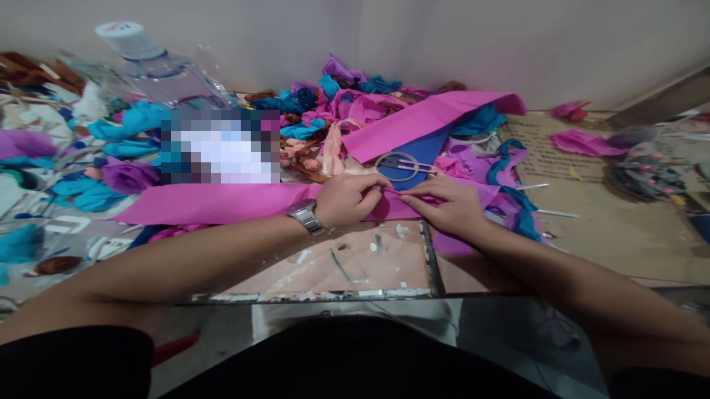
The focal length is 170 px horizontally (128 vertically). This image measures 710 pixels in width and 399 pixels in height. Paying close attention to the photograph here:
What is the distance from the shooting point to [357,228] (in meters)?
0.297

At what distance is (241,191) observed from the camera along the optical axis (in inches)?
9.80

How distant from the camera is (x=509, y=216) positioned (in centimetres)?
29.8

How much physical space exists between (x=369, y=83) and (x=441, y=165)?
0.280m

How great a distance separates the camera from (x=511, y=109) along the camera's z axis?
0.417 metres

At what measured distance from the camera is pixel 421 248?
288 mm

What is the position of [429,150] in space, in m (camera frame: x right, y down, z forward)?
(0.149, -0.141, 0.363)

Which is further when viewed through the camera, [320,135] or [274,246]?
[320,135]

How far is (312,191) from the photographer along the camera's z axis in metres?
0.312

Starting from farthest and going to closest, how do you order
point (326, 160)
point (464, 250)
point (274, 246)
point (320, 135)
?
1. point (320, 135)
2. point (326, 160)
3. point (464, 250)
4. point (274, 246)

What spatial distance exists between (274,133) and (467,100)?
385mm

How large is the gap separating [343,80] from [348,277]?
50.6 cm

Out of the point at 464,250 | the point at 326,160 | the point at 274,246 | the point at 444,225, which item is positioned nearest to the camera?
the point at 274,246

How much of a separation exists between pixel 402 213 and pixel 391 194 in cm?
4.8

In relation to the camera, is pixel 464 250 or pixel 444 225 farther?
pixel 464 250

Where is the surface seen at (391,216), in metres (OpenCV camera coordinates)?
(0.056, 0.035, 0.295)

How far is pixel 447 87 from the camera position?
38.6 centimetres

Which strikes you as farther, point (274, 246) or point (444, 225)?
point (444, 225)

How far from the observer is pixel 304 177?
33.4cm

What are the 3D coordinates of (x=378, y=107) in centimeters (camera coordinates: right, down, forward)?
(4.3, -26.5, 37.4)

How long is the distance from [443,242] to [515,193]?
6.25 inches

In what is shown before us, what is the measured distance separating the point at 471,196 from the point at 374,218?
0.149m

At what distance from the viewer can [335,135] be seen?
1.111 feet
